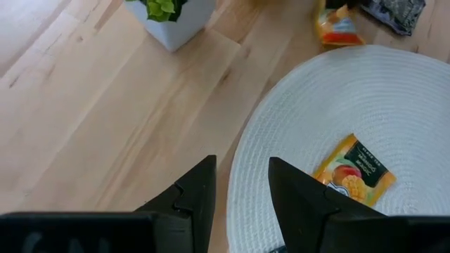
Find: distance between gripper tips and the potted plant located at 174,18. (Unit: mm) A rough figure will do. Digits only.
123
